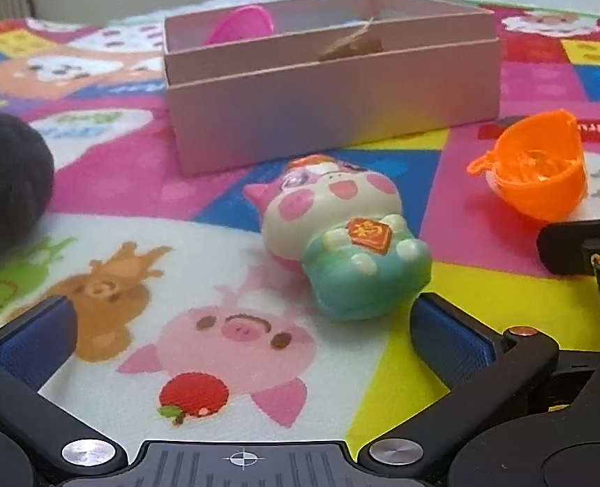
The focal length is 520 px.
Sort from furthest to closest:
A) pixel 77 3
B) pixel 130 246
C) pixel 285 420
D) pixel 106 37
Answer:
pixel 77 3 → pixel 106 37 → pixel 130 246 → pixel 285 420

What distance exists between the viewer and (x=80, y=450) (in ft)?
0.205

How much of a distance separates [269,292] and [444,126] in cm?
17.0

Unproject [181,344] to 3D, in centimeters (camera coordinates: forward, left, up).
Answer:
(15.1, 3.4, -3.1)

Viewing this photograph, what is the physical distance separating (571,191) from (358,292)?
0.304 ft

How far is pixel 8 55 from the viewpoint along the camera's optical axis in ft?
1.912

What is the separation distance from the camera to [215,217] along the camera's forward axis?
0.721ft

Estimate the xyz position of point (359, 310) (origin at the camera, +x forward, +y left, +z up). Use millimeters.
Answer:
(148, -17, -19)

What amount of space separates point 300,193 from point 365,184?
21 mm

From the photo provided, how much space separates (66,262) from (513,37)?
1.485 feet

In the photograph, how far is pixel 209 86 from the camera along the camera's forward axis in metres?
0.243

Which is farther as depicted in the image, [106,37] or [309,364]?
[106,37]

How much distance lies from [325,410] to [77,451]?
2.90 inches

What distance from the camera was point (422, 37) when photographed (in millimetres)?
260

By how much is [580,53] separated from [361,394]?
41.0cm

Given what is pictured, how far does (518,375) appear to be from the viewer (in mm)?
85

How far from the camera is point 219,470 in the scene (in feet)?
0.201

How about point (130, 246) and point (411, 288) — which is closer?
point (411, 288)

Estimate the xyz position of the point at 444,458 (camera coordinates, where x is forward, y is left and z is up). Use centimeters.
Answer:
(6.7, -2.1, -3.0)

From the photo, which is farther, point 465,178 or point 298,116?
point 298,116

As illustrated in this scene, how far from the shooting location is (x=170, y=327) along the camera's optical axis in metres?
0.158

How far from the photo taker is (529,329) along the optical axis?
103 mm

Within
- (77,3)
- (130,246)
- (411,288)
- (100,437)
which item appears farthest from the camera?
(77,3)
